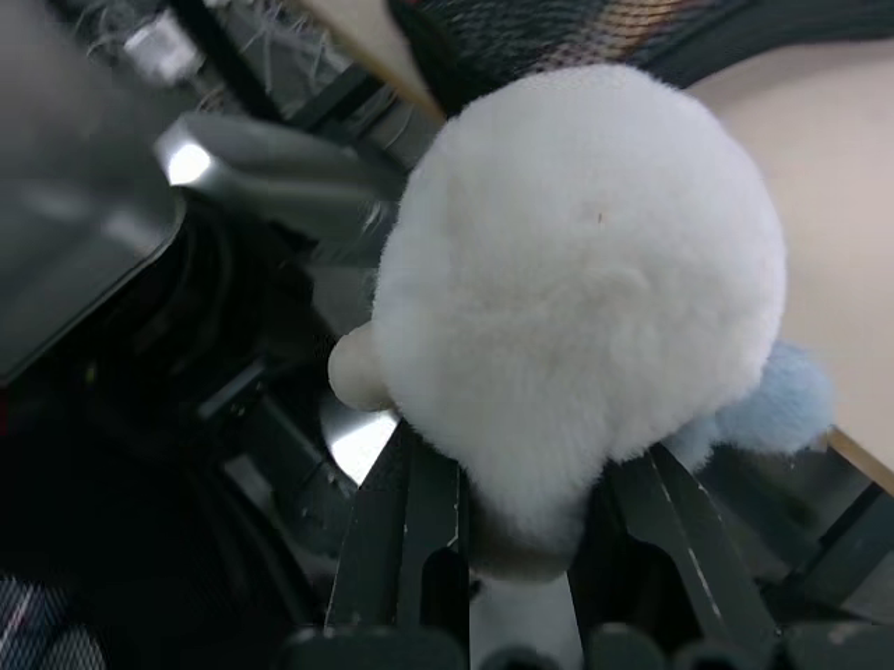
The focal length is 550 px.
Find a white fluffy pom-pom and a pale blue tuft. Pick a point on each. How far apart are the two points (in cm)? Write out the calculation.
White fluffy pom-pom: at (587, 278), depth ≈ 6.1 cm
Pale blue tuft: at (789, 399), depth ≈ 7.0 cm
Gap in the image plane ≈ 3.2 cm
Depth gap = 7.0 - 6.1 = 0.9 cm
Total distance = √(gap in the image plane² + depth gap²) = √(3.2² + 0.9²) = 3.3 cm
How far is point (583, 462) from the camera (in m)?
0.07
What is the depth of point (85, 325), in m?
0.20
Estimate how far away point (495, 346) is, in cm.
6.5
